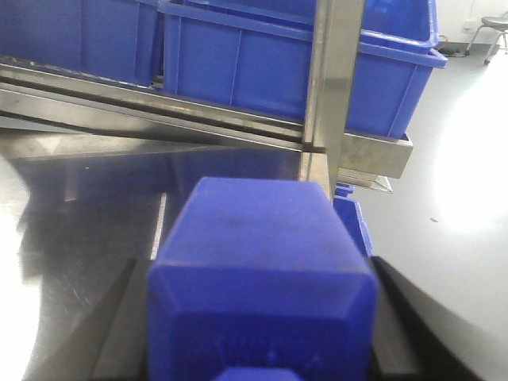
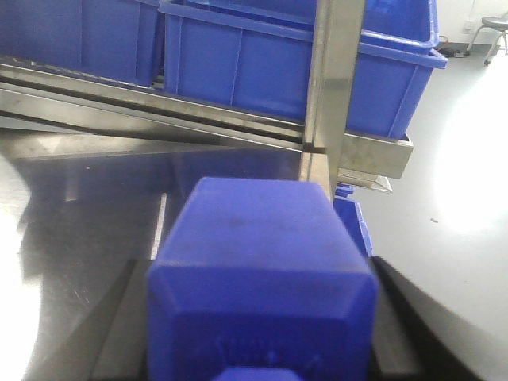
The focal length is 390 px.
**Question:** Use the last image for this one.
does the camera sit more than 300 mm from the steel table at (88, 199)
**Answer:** yep

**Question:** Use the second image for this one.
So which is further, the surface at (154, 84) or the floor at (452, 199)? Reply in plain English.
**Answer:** The floor at (452, 199), by depth.

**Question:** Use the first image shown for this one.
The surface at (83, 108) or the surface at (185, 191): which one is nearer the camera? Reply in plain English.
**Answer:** the surface at (185, 191)

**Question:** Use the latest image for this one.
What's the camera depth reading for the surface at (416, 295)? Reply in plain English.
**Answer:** I'd say 91 mm.

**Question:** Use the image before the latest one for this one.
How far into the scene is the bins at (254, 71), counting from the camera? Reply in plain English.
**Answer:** It's roughly 678 mm from the lens.

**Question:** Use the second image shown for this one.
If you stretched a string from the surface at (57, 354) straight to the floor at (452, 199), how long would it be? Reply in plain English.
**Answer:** roughly 2179 mm

